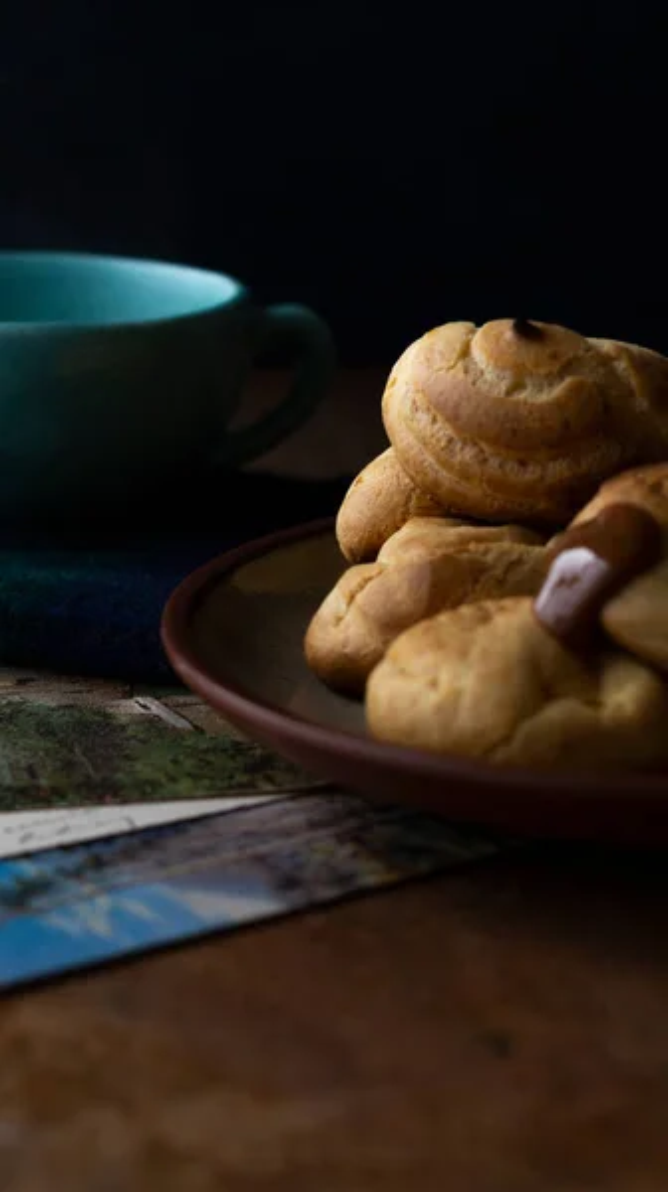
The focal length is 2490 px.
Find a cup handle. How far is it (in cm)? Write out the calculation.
Location: (303, 386)
Edges: (247, 461), (315, 312)
Apparent span = sqrt((315 - 247)**2 + (461 - 312)**2) = 164 px
Actual span ~ 4.7 cm
Depth = focal length * actual span / apparent span = 2490 * 4.7 / 164 = 71.4 cm
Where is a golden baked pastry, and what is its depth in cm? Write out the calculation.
Location: (416, 591)
Edges: (305, 650), (529, 531)
Apparent span = sqrt((529 - 305)**2 + (650 - 531)**2) = 254 px
Actual span ~ 5.0 cm
Depth = focal length * actual span / apparent span = 2490 * 5.0 / 254 = 49.0 cm
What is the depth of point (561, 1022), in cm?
42.0
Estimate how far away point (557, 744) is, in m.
0.45
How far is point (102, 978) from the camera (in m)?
0.43
